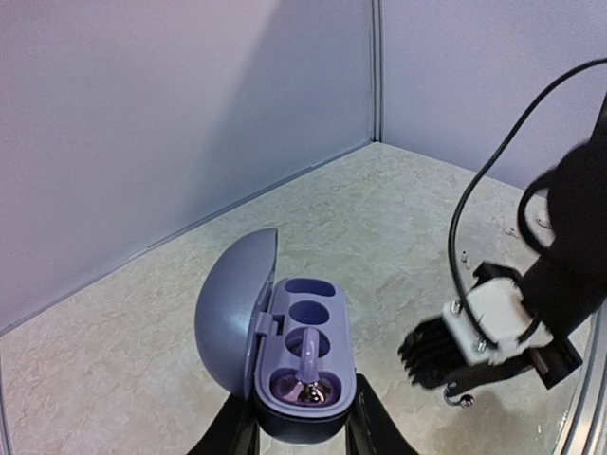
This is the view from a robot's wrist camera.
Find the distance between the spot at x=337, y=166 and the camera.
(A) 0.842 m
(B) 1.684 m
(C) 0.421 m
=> A
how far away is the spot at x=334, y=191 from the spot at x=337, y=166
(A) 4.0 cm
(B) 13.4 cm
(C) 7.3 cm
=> B
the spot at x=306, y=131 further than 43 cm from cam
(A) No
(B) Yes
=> B
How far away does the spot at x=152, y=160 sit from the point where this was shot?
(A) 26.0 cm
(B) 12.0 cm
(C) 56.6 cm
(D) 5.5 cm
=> C
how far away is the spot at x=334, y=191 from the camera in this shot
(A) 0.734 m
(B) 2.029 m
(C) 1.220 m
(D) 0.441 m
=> A
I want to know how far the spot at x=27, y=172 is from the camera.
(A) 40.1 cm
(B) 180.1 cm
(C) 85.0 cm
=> A
